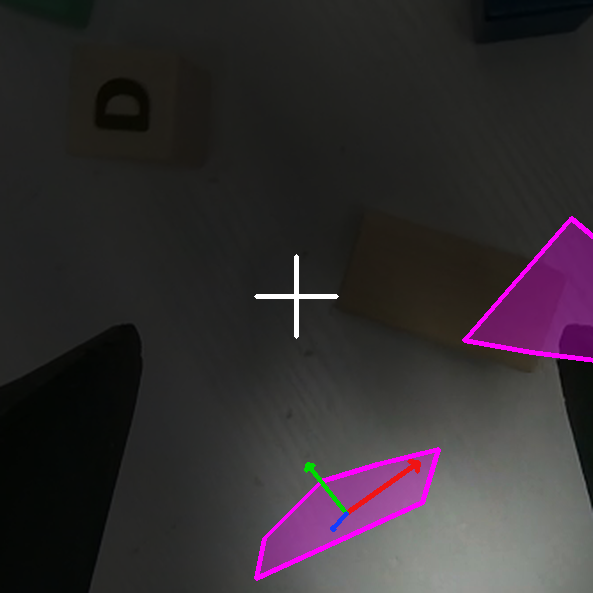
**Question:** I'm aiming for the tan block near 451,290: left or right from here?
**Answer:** The tan block near 451,290? right.

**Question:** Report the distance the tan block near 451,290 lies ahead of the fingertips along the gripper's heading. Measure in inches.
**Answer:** That'd be 1.2 in.

